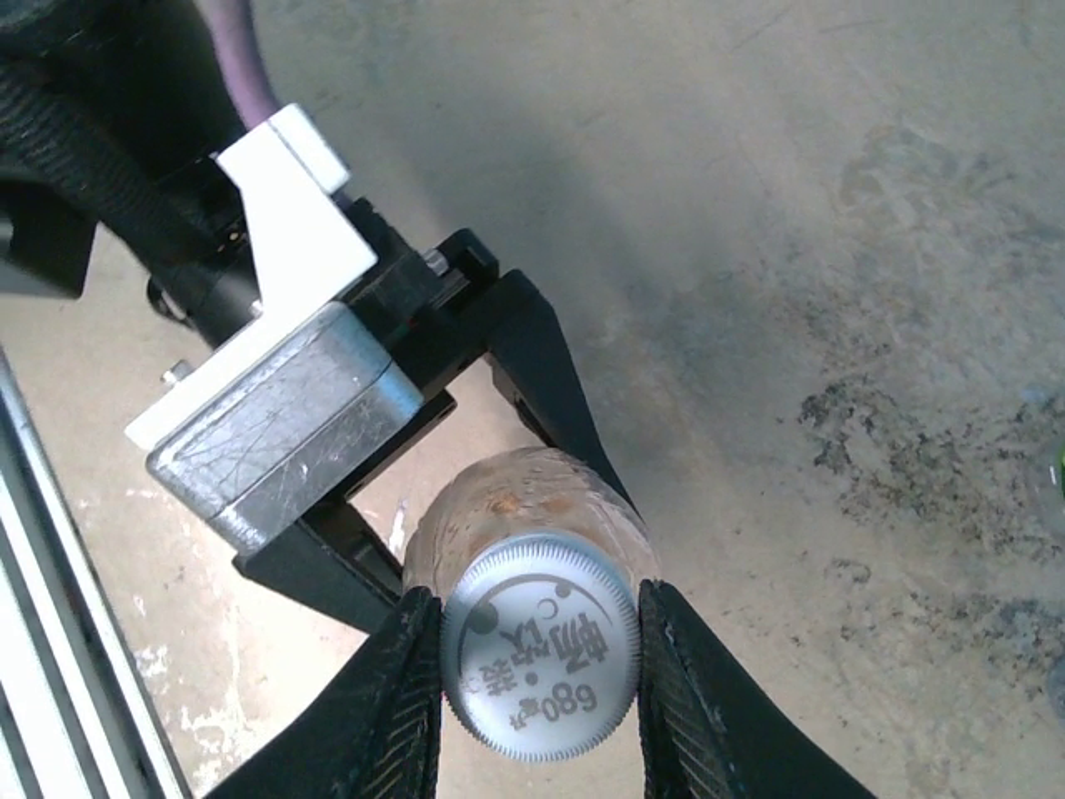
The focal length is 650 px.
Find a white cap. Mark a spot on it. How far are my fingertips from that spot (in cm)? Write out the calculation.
Where the fingertips would meet: pixel (542, 618), depth ≈ 9.6 cm
White cap: pixel (541, 628), depth ≈ 9.0 cm
Forward = object depth - fingertip depth = 9.0 - 9.6 = -0.6 cm
Right of the fingertips ≈ 0.0 cm
Down from the fingertips ≈ 0.0 cm
Distance = √(forward² + right² + down²) = √((-0.6)² + 0.0² + 0.0²) = 0.6 cm
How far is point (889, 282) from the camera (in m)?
0.371
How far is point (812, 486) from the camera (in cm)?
35.0
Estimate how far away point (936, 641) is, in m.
0.333
